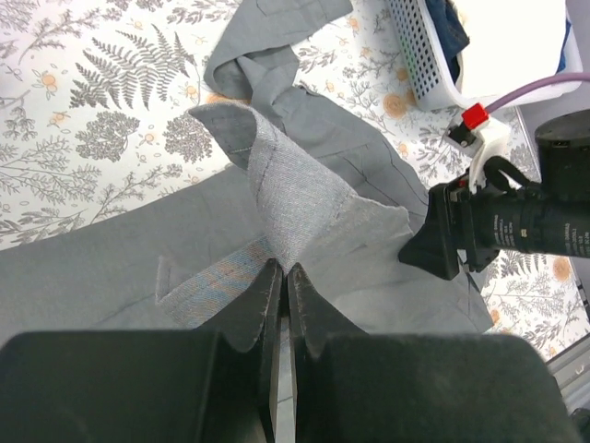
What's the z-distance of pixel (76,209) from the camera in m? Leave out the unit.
0.393

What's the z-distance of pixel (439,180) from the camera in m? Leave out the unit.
0.556

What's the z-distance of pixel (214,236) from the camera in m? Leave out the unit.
0.435

